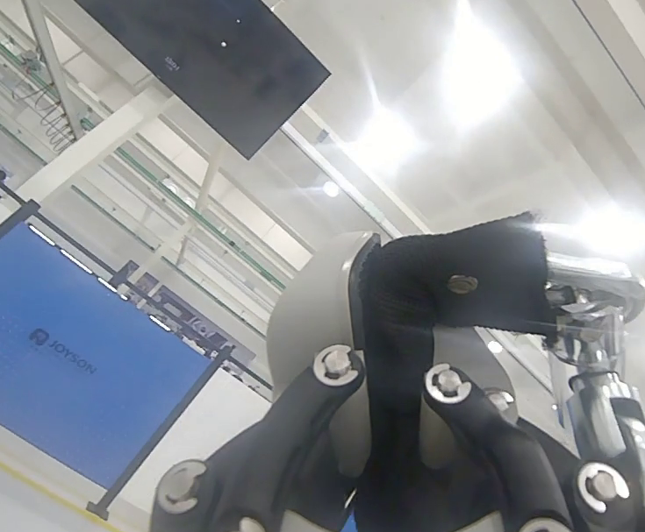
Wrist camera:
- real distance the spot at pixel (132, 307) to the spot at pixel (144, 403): 607 mm
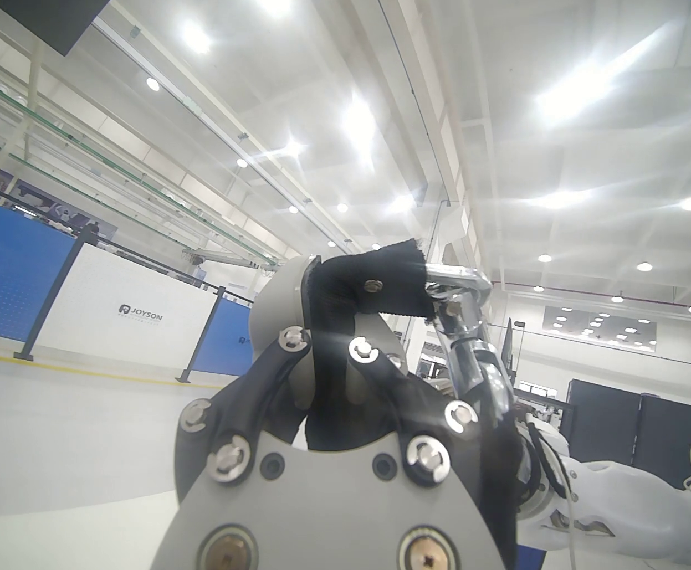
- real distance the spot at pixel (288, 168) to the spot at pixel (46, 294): 5571 mm
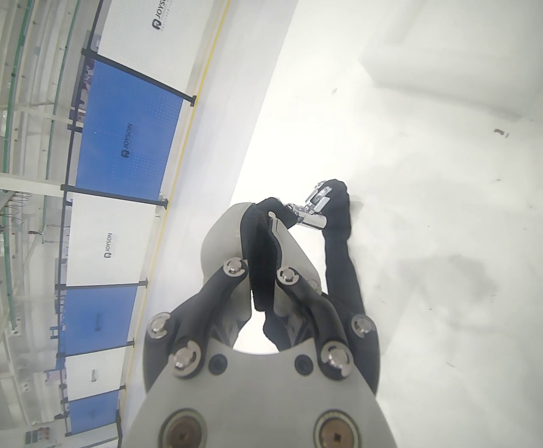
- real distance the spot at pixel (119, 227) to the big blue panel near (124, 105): 1538 mm
